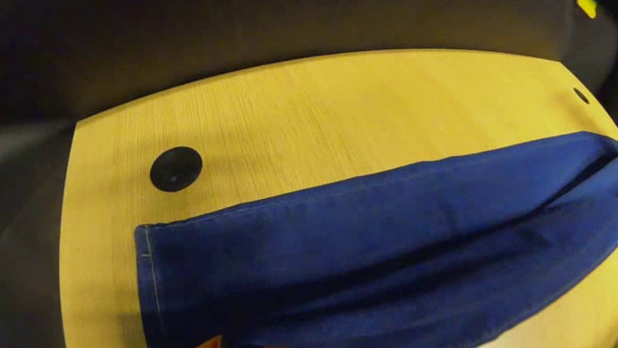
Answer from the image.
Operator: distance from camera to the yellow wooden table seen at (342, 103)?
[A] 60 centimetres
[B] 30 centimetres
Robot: B
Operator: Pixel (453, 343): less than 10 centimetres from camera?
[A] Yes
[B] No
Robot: B
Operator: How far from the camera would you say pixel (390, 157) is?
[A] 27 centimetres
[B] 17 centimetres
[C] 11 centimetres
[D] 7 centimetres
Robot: A
